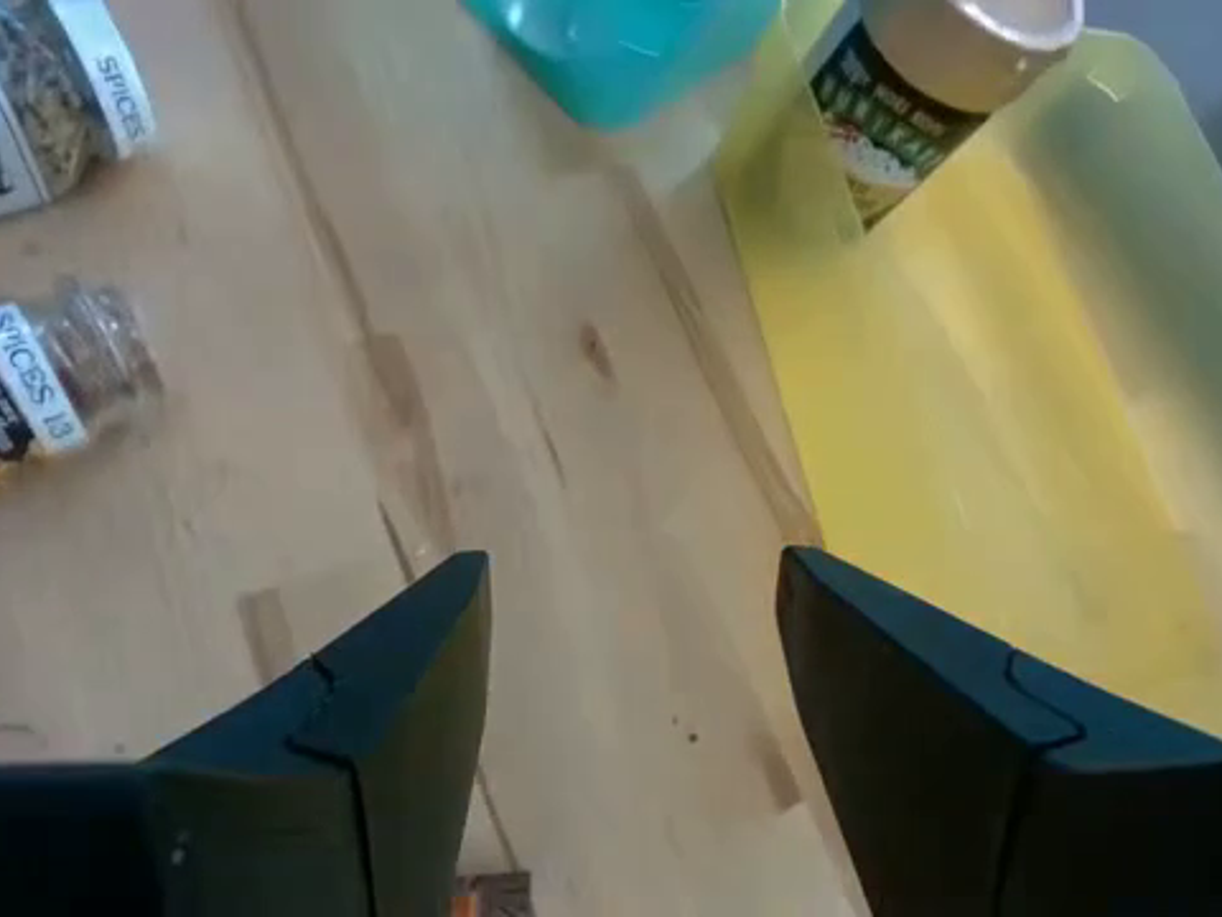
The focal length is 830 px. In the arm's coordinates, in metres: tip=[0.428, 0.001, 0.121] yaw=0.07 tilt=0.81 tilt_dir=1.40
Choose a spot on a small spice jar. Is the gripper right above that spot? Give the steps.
Small spice jar: at (1, 383)
Going straight down, the gripper lands at: (492, 711)
Offset right in the picture ≈ -0.119 m
Offset up in the picture ≈ 0.059 m
Picture right, in the arm's axes = (cos(yaw), sin(yaw)) = (cos(0.07), sin(0.07)) = (0.998, 0.070)
Picture up, in the arm's axes = (-sin(yaw), cos(yaw)) = (-0.070, 0.998)
Move = offset right · picture right + offset up · picture up = -0.119 · (0.998, 0.070) + 0.059 · (-0.070, 0.998) = (-0.123, 0.051) m
New position = tip + move = (0.428, 0.001) + (-0.123, 0.051) = (0.305, 0.052) m
Distance to move = √((-0.123)² + 0.051²) = 0.133 m
Lined up (within 0.02 m)? 0.133 ≥ 0.02, so no
